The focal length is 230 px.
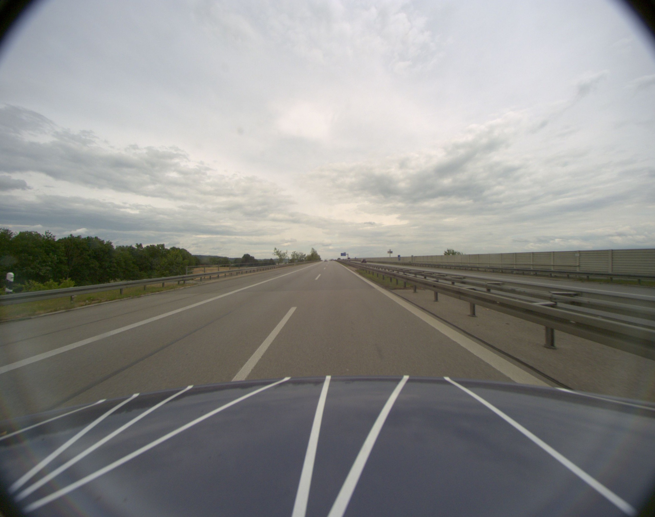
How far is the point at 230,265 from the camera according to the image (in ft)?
78.8

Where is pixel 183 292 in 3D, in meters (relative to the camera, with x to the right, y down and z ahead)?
(-8.06, 1.75, 12.74)

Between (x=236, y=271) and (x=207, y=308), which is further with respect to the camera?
(x=236, y=271)

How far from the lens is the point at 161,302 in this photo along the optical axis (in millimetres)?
9837

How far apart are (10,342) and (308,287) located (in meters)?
10.1

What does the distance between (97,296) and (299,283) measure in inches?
397

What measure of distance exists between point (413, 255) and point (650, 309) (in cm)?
4891

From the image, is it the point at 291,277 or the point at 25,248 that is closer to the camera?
the point at 291,277

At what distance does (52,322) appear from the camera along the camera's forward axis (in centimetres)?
683

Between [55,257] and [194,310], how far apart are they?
293 ft

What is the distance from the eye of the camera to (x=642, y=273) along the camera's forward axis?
14275mm

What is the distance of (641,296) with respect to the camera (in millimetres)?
10265

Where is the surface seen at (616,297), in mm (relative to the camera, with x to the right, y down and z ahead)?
(12671, 1599, 10137)

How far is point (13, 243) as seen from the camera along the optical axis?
53206 mm

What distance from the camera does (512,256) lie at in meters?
24.2

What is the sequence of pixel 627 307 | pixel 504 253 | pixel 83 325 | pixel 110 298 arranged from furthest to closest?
1. pixel 504 253
2. pixel 110 298
3. pixel 627 307
4. pixel 83 325

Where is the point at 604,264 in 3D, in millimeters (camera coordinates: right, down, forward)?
(19266, 231, 16065)

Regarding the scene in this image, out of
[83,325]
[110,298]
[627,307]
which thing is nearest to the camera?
[83,325]

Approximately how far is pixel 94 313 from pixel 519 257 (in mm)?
31587

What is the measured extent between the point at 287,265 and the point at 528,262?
131ft

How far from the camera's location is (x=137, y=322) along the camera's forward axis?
655 cm

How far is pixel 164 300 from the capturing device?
10.3 metres

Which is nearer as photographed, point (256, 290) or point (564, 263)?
point (256, 290)
